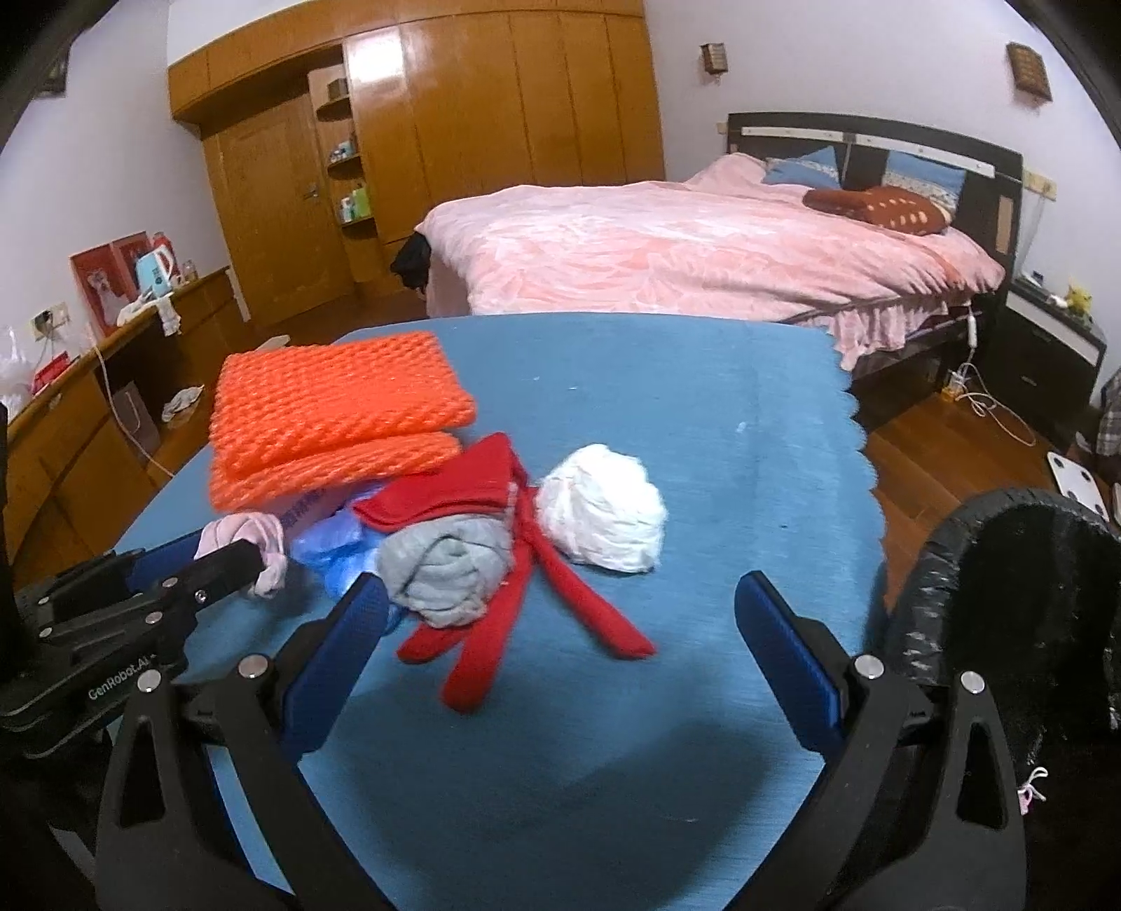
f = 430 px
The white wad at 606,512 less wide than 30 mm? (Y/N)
N
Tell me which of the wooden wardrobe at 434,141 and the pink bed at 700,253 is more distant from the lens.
the wooden wardrobe
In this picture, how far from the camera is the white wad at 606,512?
17.7 cm
